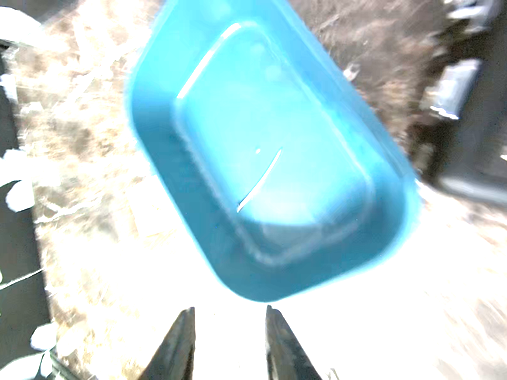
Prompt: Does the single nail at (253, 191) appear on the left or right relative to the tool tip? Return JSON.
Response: {"answer": "right"}

